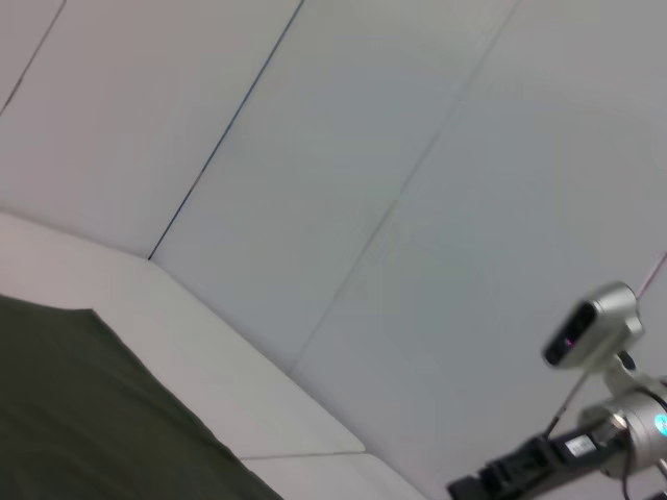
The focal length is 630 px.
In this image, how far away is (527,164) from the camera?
941 mm

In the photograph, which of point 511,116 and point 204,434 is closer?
point 204,434

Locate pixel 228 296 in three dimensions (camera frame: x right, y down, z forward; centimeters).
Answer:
(-17.9, 7.7, 116.0)

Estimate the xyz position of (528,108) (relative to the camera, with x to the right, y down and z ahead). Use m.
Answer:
(0.301, -0.217, 0.954)

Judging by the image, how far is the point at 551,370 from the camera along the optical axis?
87.2 cm

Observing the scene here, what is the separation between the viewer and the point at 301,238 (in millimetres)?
1110

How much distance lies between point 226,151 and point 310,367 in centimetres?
44.7

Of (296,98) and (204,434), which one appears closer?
(204,434)

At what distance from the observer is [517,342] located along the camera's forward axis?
0.90m

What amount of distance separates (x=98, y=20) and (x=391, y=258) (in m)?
0.57

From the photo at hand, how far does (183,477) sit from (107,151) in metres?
0.67

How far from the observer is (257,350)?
109.8cm

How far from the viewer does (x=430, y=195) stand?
1008 mm

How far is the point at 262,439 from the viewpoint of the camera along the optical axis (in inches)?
29.69

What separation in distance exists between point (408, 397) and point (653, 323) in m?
0.35

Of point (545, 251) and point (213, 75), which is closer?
point (545, 251)

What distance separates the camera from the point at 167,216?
1.23 meters

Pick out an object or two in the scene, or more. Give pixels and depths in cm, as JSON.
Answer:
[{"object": "shirt", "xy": [83, 416], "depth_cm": 55.8}]
